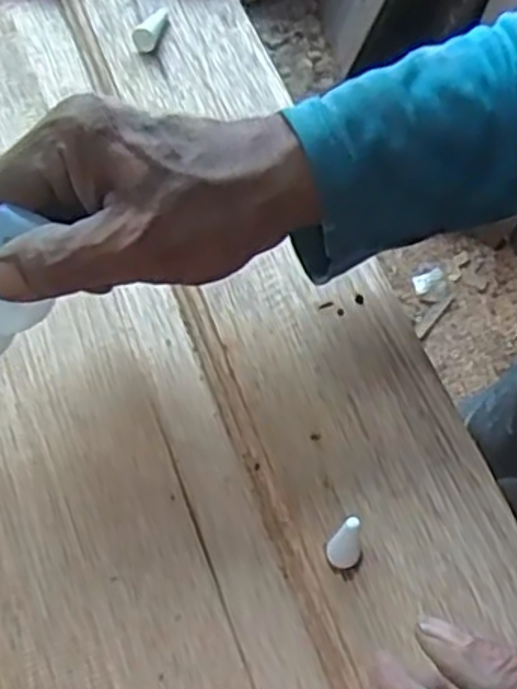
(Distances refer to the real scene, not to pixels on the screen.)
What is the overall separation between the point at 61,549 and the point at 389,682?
0.496 feet

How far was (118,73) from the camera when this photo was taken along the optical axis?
0.535 m

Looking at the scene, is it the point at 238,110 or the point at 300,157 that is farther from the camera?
the point at 238,110

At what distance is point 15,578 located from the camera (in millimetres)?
363

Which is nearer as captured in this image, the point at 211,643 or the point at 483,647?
the point at 483,647

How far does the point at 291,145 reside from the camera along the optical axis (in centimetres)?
34.2

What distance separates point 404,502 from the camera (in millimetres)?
382

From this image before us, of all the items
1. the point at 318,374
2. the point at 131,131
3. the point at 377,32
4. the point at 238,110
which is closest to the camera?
the point at 131,131

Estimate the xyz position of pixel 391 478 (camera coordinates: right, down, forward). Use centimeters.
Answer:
(6.0, 6.1, 38.9)

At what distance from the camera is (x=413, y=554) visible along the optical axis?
0.368 meters

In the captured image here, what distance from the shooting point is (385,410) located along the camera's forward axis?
409 mm

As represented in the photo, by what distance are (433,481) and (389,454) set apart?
23 millimetres

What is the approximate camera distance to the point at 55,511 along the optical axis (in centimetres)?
37.9

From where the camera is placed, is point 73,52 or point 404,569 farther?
point 73,52

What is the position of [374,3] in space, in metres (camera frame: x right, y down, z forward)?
(0.228, -0.662, 1.770)

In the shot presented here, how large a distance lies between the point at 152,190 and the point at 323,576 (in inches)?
6.82

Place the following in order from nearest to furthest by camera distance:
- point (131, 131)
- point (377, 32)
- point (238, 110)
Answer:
point (131, 131) < point (238, 110) < point (377, 32)

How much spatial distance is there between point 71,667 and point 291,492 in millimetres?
120

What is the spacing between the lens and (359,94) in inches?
13.77

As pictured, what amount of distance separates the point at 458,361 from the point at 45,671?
3.913 ft

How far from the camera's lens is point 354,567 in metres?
0.364

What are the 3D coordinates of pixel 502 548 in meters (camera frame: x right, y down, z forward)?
(0.107, 0.089, 0.372)

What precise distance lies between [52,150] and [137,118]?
3.4cm
